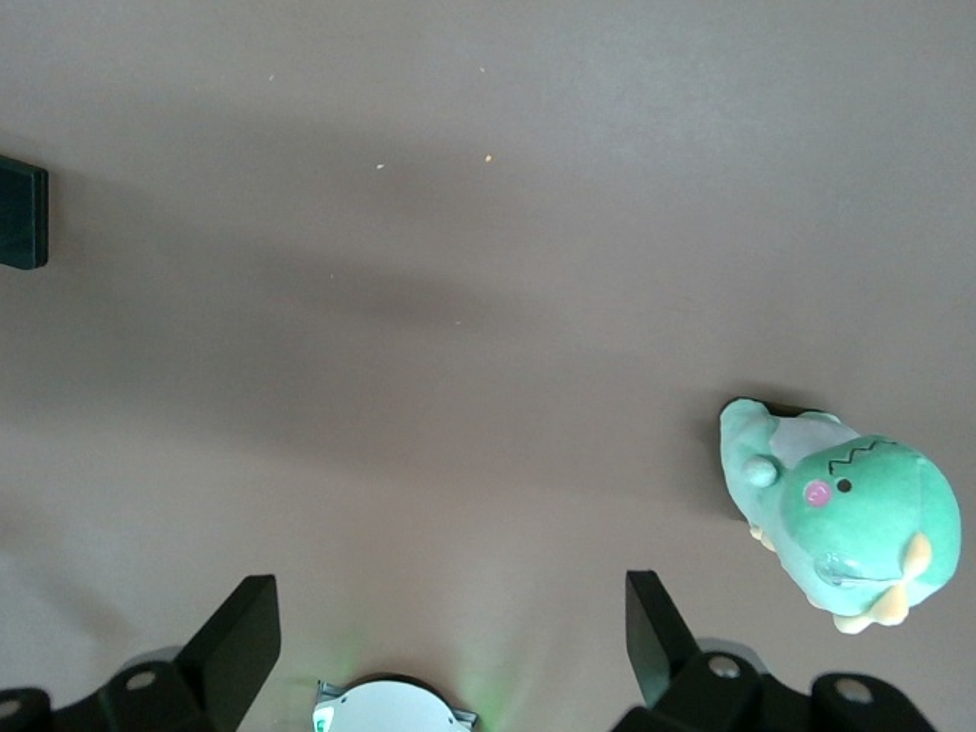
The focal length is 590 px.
Distance from the fingertips to the plush dinosaur: 31 centimetres.
